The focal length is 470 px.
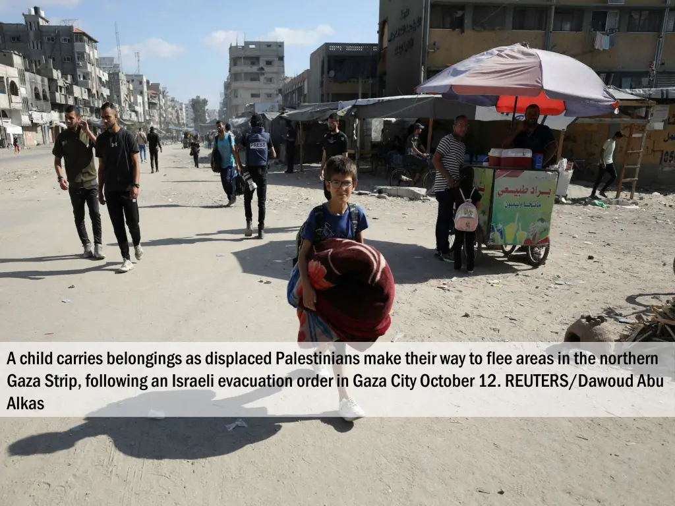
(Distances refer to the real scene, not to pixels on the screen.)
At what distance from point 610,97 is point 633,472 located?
5238 mm

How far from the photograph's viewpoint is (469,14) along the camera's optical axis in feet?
78.0

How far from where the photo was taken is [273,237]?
7.77m

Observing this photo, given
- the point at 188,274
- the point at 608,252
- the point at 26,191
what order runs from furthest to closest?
the point at 26,191 → the point at 608,252 → the point at 188,274

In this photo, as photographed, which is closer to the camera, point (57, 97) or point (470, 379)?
point (470, 379)

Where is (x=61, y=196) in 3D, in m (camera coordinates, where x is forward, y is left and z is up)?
(11.90, 6.96, 1.42)

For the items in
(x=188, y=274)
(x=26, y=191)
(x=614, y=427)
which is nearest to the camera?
(x=614, y=427)

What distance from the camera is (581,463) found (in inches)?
101

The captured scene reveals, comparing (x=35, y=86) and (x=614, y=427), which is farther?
(x=35, y=86)

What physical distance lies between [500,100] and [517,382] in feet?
20.1

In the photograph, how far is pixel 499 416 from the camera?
2.99 metres

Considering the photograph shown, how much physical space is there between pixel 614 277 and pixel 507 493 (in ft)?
14.7

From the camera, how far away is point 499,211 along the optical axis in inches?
235

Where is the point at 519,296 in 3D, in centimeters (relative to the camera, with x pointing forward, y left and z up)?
(521, -200, -48)

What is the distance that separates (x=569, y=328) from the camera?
4023mm

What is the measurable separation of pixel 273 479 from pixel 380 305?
1.04m

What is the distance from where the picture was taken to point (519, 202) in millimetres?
5992

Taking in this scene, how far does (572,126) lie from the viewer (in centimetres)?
1772

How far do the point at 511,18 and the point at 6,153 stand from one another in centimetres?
3791

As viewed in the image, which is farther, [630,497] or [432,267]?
[432,267]

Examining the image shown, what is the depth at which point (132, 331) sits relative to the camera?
13.3 feet

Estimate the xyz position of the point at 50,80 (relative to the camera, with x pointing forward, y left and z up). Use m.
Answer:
(66.94, 40.72, 24.54)

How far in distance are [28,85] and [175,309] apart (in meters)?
70.6
